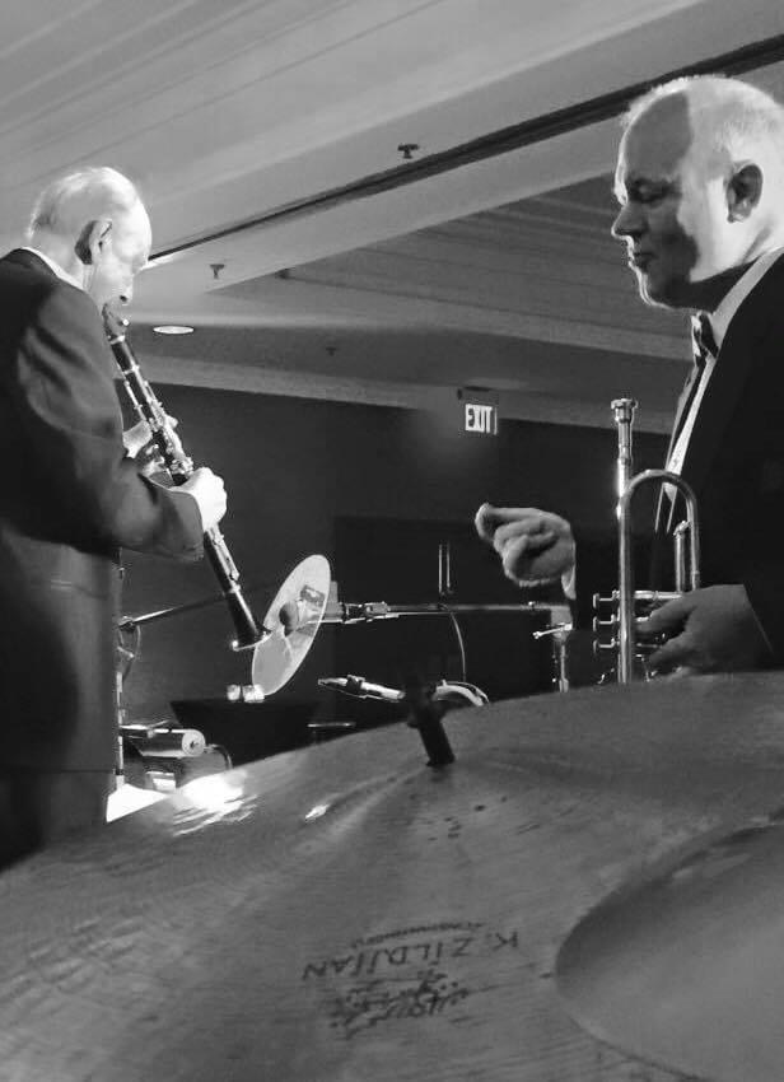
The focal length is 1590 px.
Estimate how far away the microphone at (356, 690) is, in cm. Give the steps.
Edge pixels: (320, 679), (403, 701)
True size across the line of sight ≈ 23.3 cm
Size in pixels = √((403 - 320)² + (701 - 679)²) = 86 px
Distance = focal length × true size / size in pixels = 1590 × 23.3 / 86 = 430.8 cm
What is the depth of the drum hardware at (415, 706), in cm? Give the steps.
Edge pixels: (325, 678), (447, 766)
True size across the line of sight ≈ 7.1 cm
Size in pixels = √((447 - 325)² + (766 - 678)²) = 150 px
Distance = focal length × true size / size in pixels = 1590 × 7.1 / 150 = 75.3 cm
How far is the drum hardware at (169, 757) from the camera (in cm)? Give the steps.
Edge pixels: (120, 759), (231, 759)
True size across the line of sight ≈ 31.7 cm
Size in pixels = 231 - 120 = 111 px
Distance = focal length × true size / size in pixels = 1590 × 31.7 / 111 = 454.1 cm
